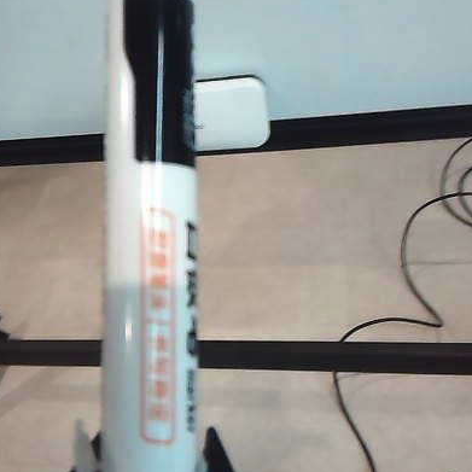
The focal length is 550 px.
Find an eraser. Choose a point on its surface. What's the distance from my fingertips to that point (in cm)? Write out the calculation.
Where the fingertips would meet: at (159, 438), depth ≈ 9.6 cm
Eraser: at (231, 115), depth ≈ 45.0 cm
Forward = object depth - fingertip depth = 45.0 - 9.6 = 35.4 cm
Right of the fingertips ≈ 2.5 cm
Down from the fingertips ≈ -12.7 cm
Straight-line distance = √(forward² + right² + down²) = √(35.4² + 2.5² + (-12.7)²) = 37.7 cm
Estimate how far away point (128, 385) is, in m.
0.078
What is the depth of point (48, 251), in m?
1.513
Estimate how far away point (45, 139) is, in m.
0.538
